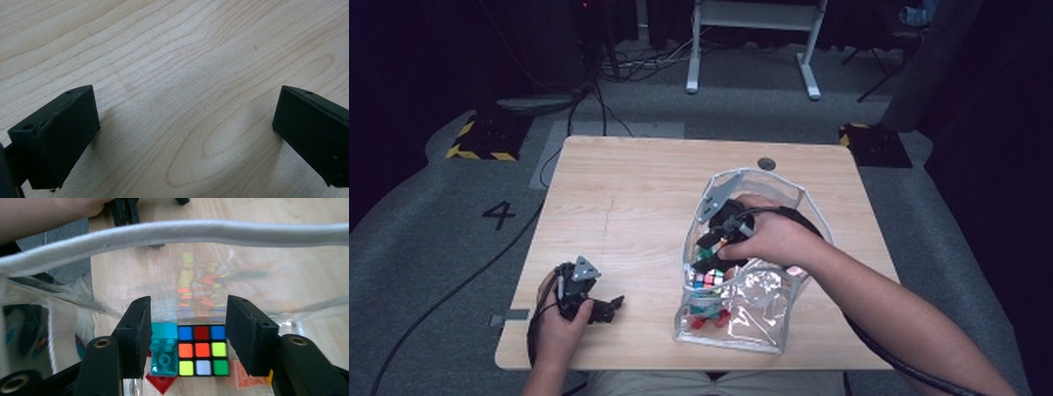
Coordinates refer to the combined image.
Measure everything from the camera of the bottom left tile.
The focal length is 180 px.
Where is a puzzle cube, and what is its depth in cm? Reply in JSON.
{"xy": [201, 350], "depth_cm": 19.5}
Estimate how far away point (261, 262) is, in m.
0.277
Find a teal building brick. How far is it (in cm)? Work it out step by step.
Location: (164, 353)
Opposite edges: (164, 323), (164, 376)
Size in the image = 376 − 323 = 53 px
Actual size ≈ 6.0 cm
Depth = focal length × actual size ÷ size in the image = 180 × 6.0 ÷ 53 = 20.4 cm
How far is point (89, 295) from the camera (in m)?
0.364
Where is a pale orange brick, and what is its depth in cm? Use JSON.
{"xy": [240, 379], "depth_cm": 21.0}
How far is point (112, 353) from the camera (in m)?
0.062
